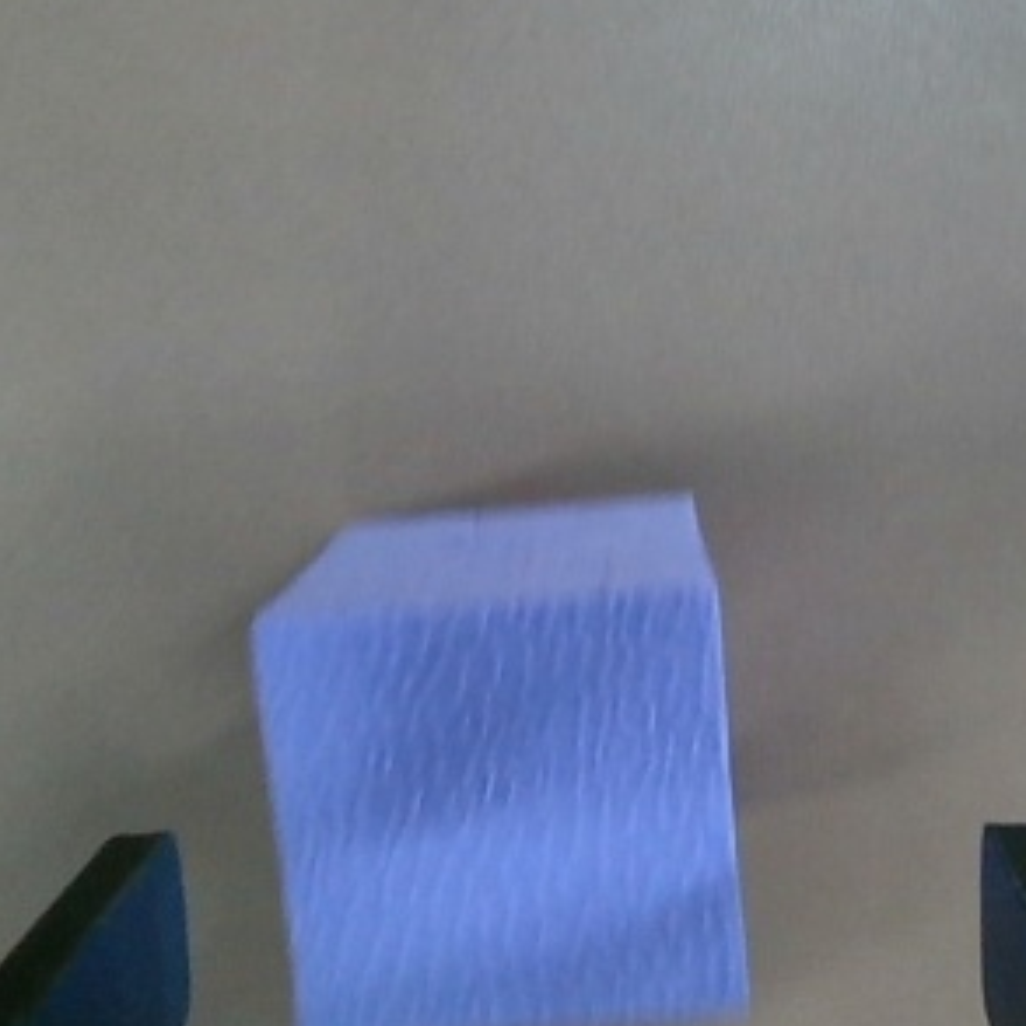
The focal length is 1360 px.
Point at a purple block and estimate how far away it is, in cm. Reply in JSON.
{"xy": [491, 684], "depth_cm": 17.2}
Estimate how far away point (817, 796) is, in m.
0.24
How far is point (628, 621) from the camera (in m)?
0.17
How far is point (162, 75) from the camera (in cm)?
22.2
